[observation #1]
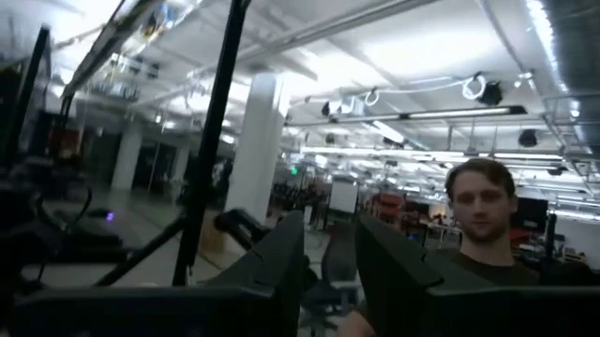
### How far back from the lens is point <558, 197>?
4.66 metres

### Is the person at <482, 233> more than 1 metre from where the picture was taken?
no

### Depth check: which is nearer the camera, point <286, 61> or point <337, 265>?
point <337, 265>

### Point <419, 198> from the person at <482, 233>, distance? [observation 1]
4.44 metres

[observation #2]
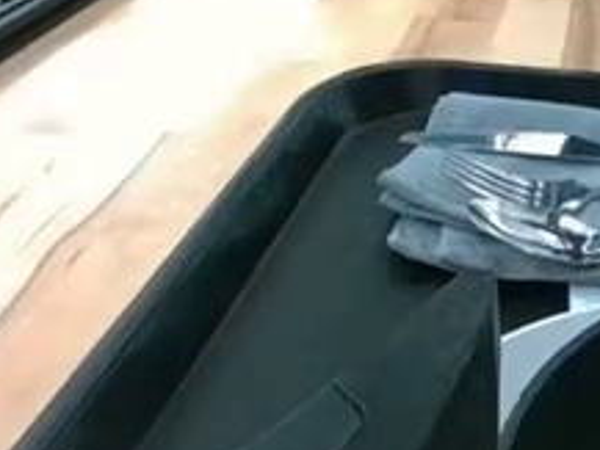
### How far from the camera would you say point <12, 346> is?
0.36 metres

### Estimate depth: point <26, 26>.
0.60 metres

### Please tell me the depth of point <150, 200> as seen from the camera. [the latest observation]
0.43 metres

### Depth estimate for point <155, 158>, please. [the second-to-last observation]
4.64 metres

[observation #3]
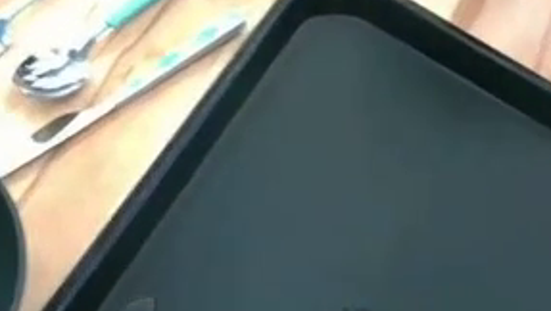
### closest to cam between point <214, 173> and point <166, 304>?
point <166, 304>

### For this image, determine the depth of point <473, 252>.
0.46 metres

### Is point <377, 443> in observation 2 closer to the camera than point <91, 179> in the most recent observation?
yes

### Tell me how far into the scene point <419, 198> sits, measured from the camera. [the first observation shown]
4.84 metres

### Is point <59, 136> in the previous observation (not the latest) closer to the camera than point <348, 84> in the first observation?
yes

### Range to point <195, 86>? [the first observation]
4.79 metres

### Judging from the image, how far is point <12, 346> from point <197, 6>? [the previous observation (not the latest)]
0.34 metres

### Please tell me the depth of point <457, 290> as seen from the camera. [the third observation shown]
0.44 metres

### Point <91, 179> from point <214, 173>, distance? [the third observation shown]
0.09 metres

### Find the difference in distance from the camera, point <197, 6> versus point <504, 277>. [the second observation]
0.30 metres

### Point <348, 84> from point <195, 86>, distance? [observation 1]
2.39 metres

